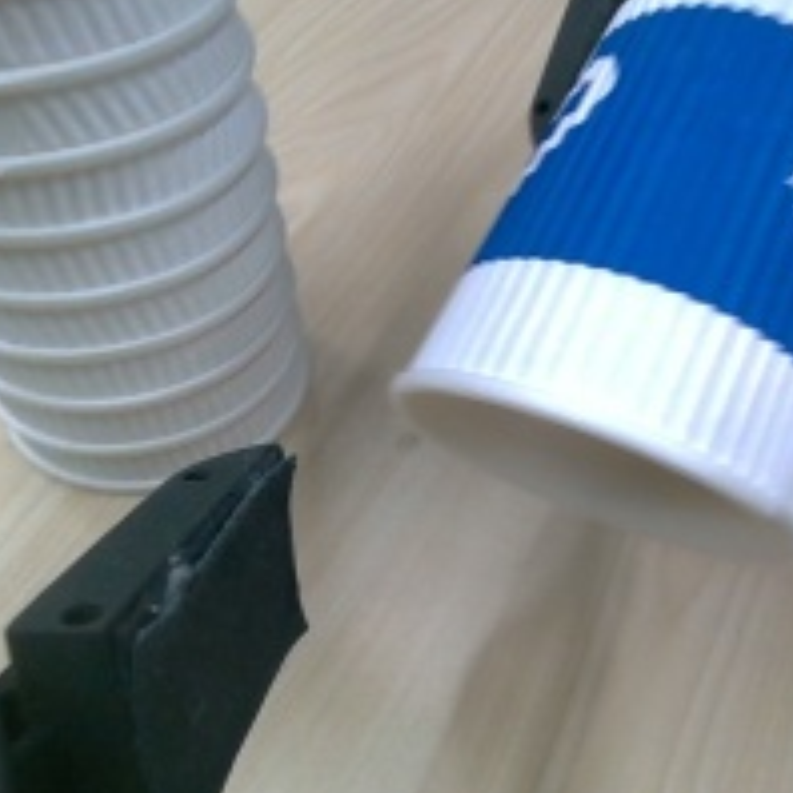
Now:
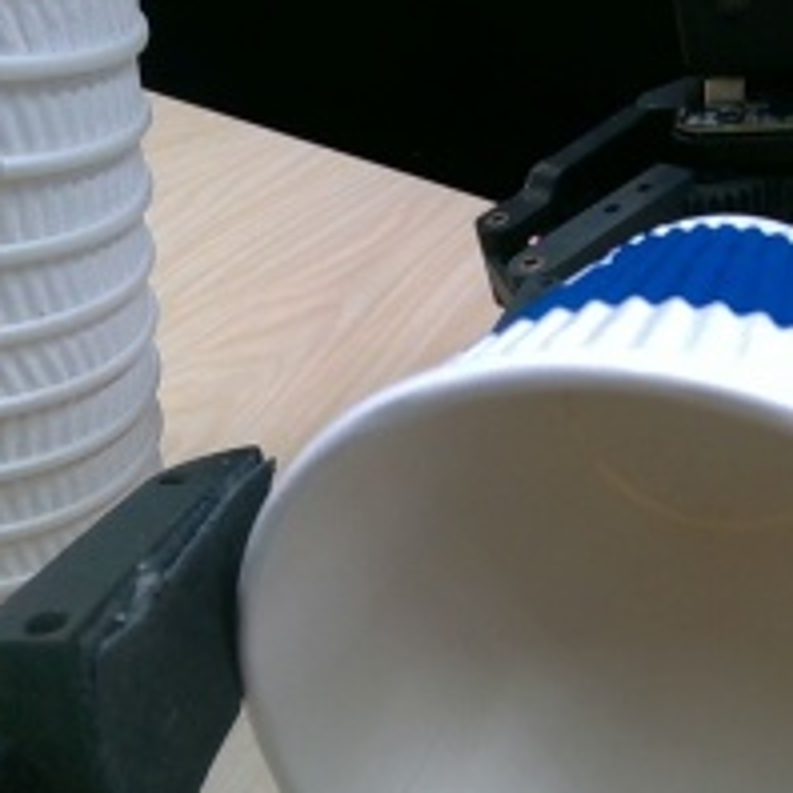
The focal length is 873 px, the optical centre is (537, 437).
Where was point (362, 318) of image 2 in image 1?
[470, 65]
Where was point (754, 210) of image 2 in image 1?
out of view
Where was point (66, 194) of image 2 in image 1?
out of view
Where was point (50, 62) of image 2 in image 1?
out of view
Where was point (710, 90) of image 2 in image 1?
out of view
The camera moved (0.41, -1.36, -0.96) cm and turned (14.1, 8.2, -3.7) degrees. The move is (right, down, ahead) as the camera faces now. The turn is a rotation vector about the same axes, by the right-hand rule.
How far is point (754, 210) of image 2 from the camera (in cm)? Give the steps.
Match in image 1: out of view, so can't triangulate
Estimated depth ≈ 18.6 cm
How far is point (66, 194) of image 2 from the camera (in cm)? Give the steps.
Match in image 1: out of view, so can't triangulate
Estimated depth ≈ 14.8 cm
